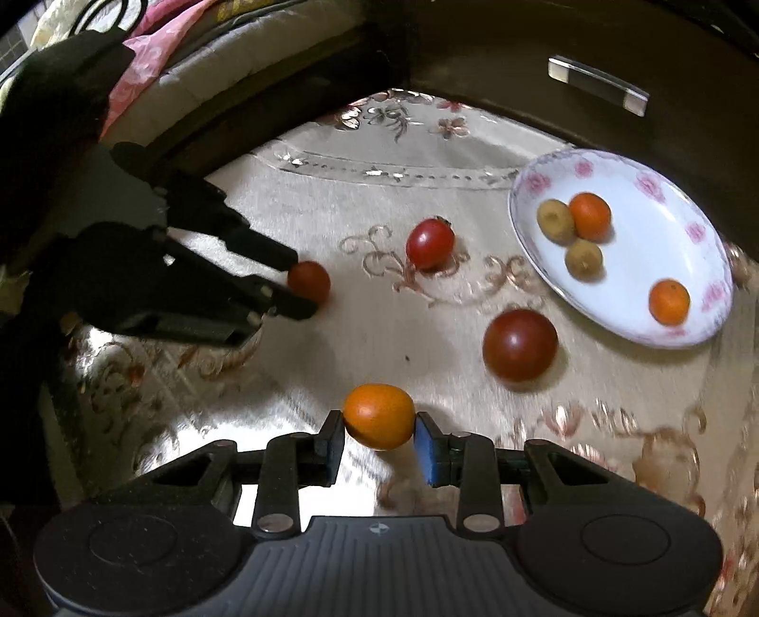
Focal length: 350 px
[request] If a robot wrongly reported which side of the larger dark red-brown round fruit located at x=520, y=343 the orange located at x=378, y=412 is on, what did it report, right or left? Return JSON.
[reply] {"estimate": "right"}
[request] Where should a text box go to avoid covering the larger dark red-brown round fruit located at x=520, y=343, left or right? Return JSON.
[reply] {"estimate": "left"}
